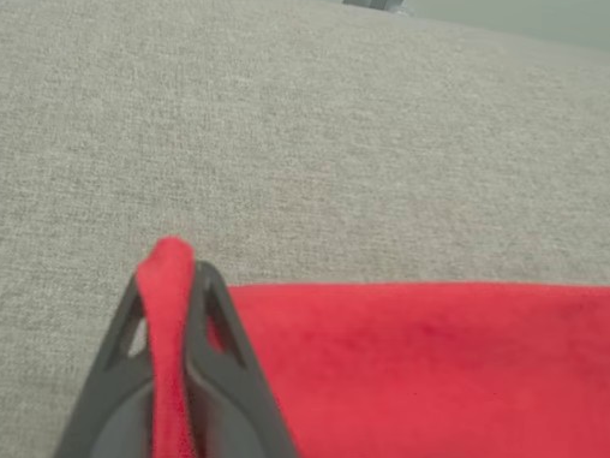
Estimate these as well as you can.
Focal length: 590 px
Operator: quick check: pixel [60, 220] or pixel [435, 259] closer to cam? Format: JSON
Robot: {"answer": "pixel [60, 220]"}
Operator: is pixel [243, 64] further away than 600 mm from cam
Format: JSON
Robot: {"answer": false}
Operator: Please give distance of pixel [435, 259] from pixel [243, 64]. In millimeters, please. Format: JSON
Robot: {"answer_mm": 117}
